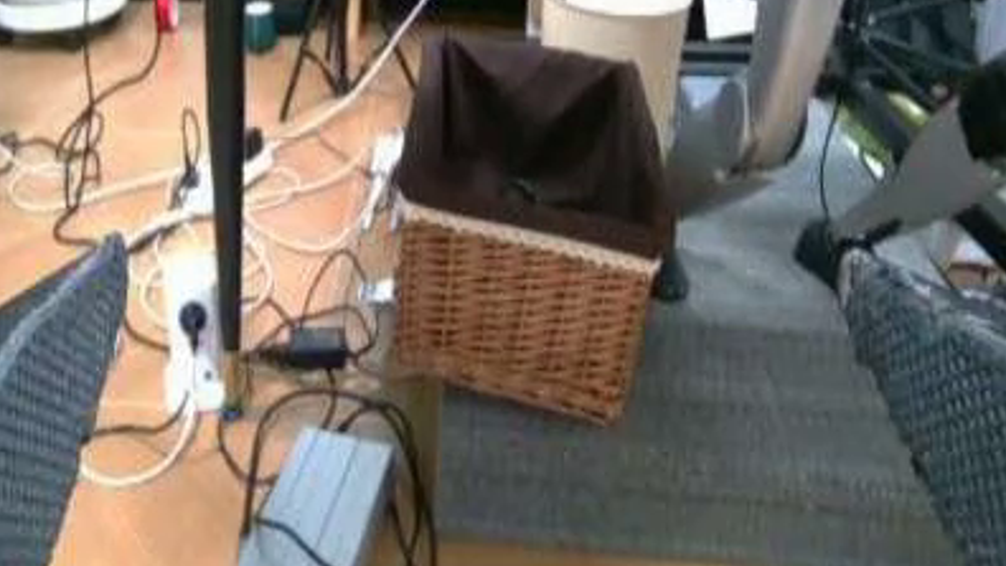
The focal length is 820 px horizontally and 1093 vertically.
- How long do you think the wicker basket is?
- 294 mm
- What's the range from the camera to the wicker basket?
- 956 mm
